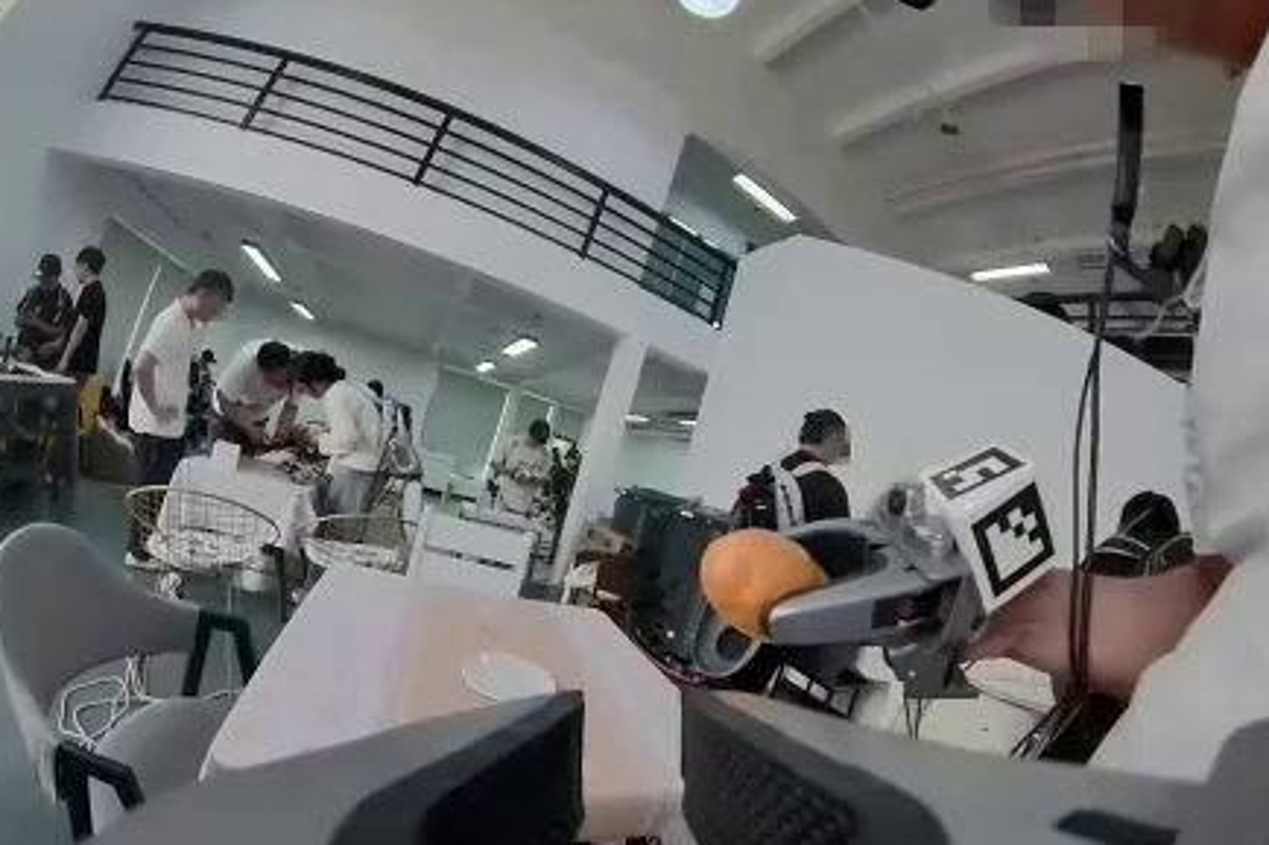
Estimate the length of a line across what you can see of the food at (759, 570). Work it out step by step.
Physical span ≈ 6.7 cm
Edge pixels: (714, 609), (794, 541)
Apparent span = √((794 - 714)² + (609 - 541)²) = 105 px
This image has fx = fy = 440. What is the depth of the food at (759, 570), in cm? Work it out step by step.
Depth = focal length · physical span / apparent span = 440 · 6.7 / 105 = 28.1 cm
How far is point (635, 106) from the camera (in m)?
3.718
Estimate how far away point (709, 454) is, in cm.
411.6
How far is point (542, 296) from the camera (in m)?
3.493
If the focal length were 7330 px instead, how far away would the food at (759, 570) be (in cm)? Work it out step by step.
Depth = focal length · physical span / apparent span = 7330 · 6.7 / 105 = 467.7 cm
